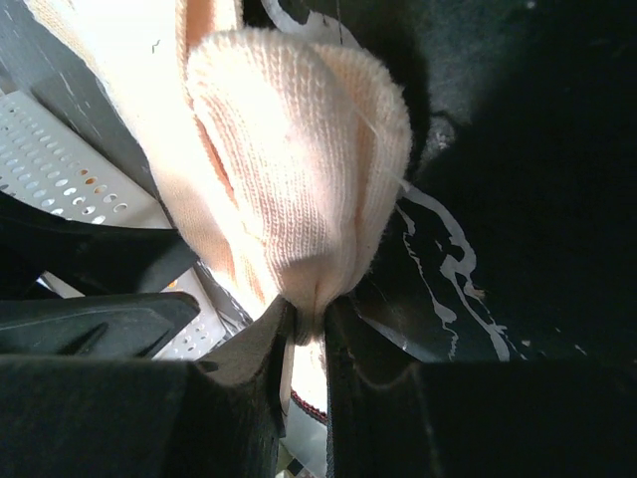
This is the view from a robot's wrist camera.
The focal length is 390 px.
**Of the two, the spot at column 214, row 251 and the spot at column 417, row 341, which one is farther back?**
spot at column 214, row 251

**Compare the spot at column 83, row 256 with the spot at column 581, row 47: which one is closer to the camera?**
spot at column 581, row 47

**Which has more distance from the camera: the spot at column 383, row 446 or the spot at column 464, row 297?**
spot at column 464, row 297

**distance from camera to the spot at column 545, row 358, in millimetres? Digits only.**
87

